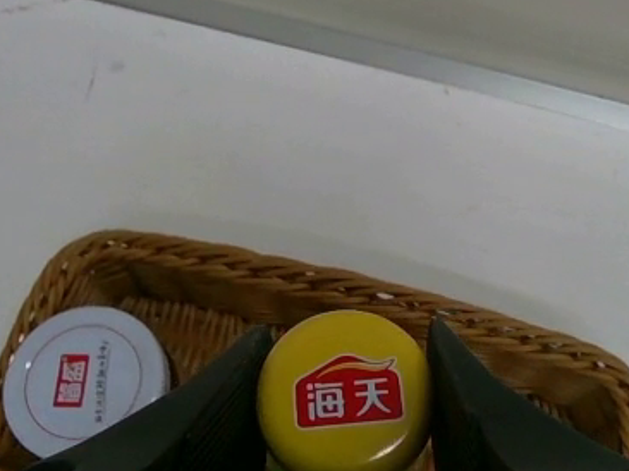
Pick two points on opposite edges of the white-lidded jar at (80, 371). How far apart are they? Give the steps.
True span: about 6.0 cm
Opposite edges: (6, 413), (150, 333)
Apparent span = sqrt((150 - 6)^2 + (413 - 333)^2) = 165 px
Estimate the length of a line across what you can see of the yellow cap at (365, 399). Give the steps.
True span: about 3.1 cm
Opposite edges: (258, 399), (428, 399)
Apparent span = 428 - 258 = 170 px
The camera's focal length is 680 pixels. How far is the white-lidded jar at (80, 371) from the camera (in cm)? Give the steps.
Depth = focal length * true span / apparent span = 680 * 6.0 / 165 = 24.7 cm
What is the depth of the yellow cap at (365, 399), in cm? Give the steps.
Depth = focal length * true span / apparent span = 680 * 3.1 / 170 = 12.4 cm
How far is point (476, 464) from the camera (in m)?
0.077
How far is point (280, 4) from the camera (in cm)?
46.8
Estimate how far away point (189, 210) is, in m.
0.402
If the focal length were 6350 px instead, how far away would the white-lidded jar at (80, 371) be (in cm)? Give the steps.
Depth = focal length * true span / apparent span = 6350 * 6.0 / 165 = 230.9 cm
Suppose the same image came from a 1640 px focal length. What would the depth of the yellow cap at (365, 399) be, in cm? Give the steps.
Depth = focal length * true span / apparent span = 1640 * 3.1 / 170 = 29.9 cm
